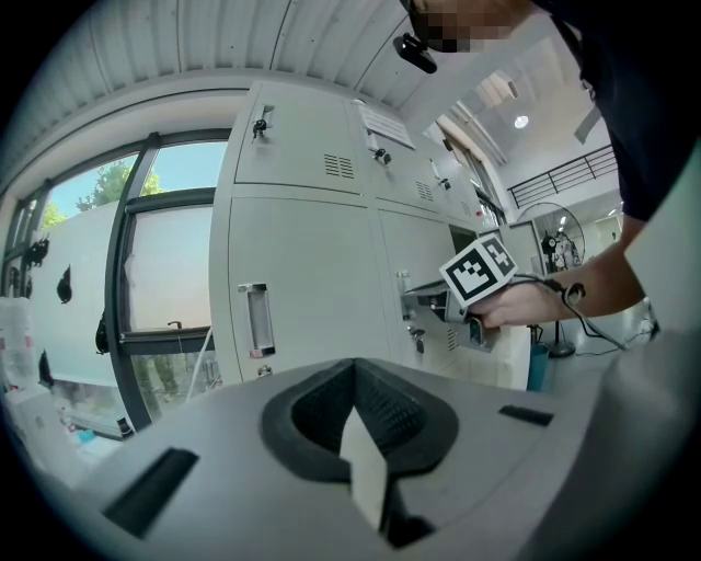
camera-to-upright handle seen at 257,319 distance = 9 inches
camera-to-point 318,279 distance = 11 inches
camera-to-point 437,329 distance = 15 inches
